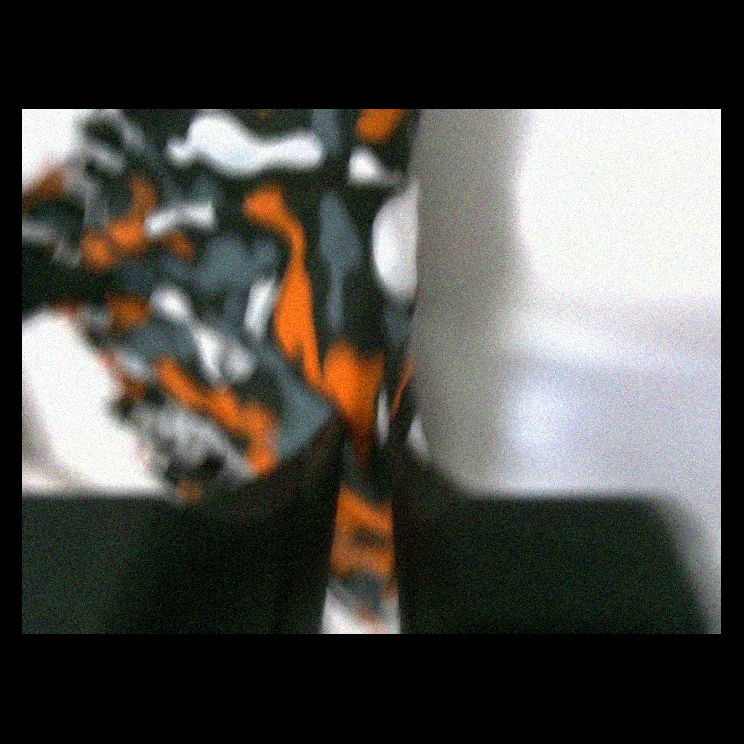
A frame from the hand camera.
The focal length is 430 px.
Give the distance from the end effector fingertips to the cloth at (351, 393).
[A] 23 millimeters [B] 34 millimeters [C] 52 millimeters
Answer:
[A]
